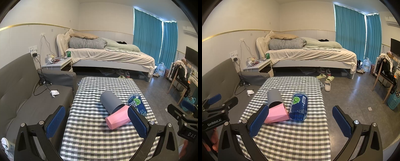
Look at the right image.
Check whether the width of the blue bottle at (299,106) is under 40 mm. no
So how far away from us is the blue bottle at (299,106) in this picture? 264 mm
